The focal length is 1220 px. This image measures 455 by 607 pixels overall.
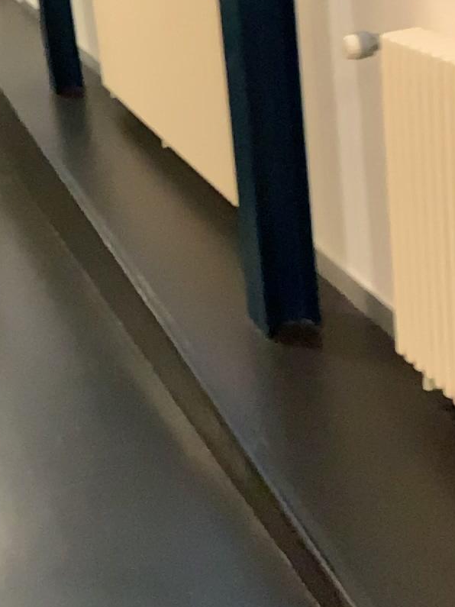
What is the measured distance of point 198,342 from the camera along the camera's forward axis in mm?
3249

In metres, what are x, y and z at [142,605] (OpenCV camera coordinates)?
(-0.17, 0.60, 2.48)

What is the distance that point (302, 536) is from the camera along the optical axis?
8.03 feet

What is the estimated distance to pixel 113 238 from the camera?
417 cm

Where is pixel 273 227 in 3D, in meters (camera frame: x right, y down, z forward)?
(0.12, -0.20, 3.17)

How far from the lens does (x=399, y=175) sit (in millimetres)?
2517

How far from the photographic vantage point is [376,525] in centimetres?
243

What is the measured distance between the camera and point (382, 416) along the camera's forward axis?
2.80 metres

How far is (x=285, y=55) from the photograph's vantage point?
3028 mm

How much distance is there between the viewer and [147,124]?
473 cm

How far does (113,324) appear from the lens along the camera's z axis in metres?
4.04
